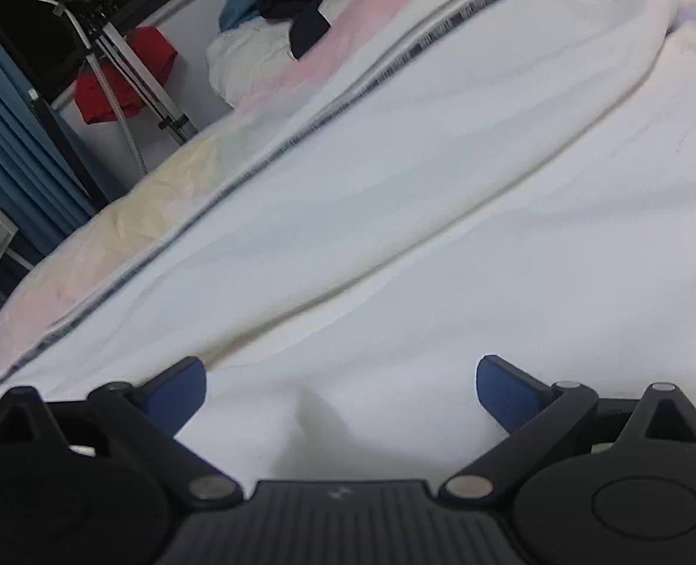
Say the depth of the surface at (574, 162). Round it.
25 cm
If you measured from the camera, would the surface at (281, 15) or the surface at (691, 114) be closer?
the surface at (691, 114)
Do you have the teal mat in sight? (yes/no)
no
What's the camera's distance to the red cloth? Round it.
123 cm
